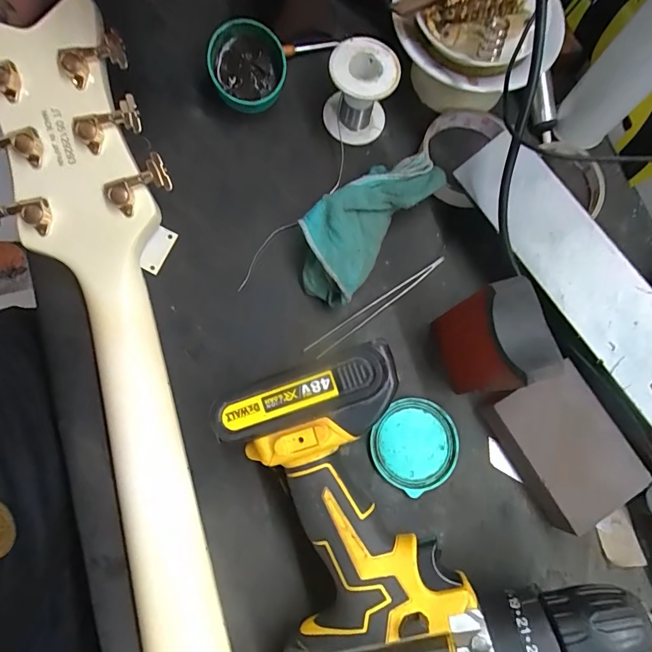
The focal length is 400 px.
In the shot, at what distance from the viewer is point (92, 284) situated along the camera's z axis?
0.915 feet

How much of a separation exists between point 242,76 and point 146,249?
0.551 ft

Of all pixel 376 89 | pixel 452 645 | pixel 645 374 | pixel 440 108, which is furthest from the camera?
pixel 440 108

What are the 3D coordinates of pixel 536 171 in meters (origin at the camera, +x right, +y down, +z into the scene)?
(0.142, -0.104, 0.271)

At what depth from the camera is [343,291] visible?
0.929 feet

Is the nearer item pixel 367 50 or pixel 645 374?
pixel 645 374

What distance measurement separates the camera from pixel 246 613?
266 millimetres

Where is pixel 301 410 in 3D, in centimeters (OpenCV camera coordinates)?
(-1.3, 4.6, 21.9)

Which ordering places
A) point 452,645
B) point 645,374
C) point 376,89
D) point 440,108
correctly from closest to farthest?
point 452,645, point 645,374, point 376,89, point 440,108

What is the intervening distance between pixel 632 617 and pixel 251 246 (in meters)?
0.329

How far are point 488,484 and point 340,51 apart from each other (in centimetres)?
34.0

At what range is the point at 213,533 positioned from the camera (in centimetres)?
27.1

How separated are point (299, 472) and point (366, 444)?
73mm

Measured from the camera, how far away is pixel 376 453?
0.289 m

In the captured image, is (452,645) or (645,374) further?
(645,374)

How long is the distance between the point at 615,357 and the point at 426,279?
0.451 feet

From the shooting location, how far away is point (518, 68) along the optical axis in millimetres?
306

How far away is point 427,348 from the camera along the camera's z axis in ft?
1.025

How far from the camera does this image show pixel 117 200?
0.914ft

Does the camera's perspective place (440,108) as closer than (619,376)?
No

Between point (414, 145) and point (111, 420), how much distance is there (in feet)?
1.034

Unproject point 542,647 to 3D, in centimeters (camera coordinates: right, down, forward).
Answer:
(10.9, 16.2, 20.2)

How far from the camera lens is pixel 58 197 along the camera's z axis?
0.284 metres
